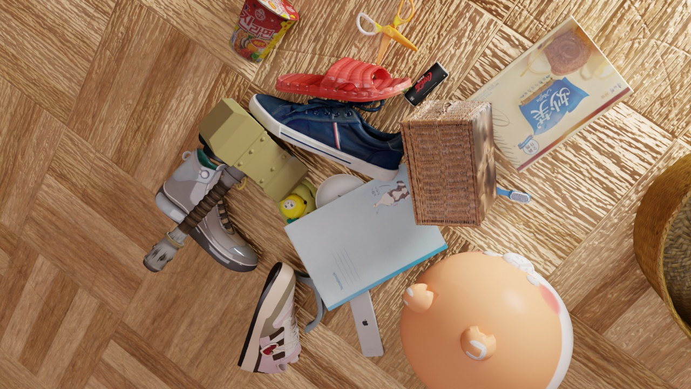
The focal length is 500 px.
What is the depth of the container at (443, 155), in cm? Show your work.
Edge pixels: (451, 100), (451, 226)
Real size parallel to the image plane: about 20.5 cm
Size in the image = 226 - 100 = 126 px
Distance from the camera = focal length * real size / size in the image = 500 * 20.5 / 126 = 81.3 cm
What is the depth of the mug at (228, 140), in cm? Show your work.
Edge pixels: (199, 132), (265, 132)
Real size parallel to the image plane: about 12.6 cm
Size in the image = 265 - 199 = 66 px
Distance from the camera = focal length * real size / size in the image = 500 * 12.6 / 66 = 95.5 cm
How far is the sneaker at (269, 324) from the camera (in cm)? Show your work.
Edge pixels: (287, 264), (253, 372)
Real size parallel to the image plane: about 22.6 cm
Size in the image = sqrt((287 - 253)^2 + (372 - 264)^2) = 113 px
Distance from the camera = focal length * real size / size in the image = 500 * 22.6 / 113 = 100.0 cm
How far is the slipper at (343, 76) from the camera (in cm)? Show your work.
Edge pixels: (278, 76), (399, 93)
Real size parallel to the image plane: about 21.3 cm
Size in the image = sqrt((399 - 278)^2 + (93 - 76)^2) = 122 px
Distance from the camera = focal length * real size / size in the image = 500 * 21.3 / 122 = 87.3 cm
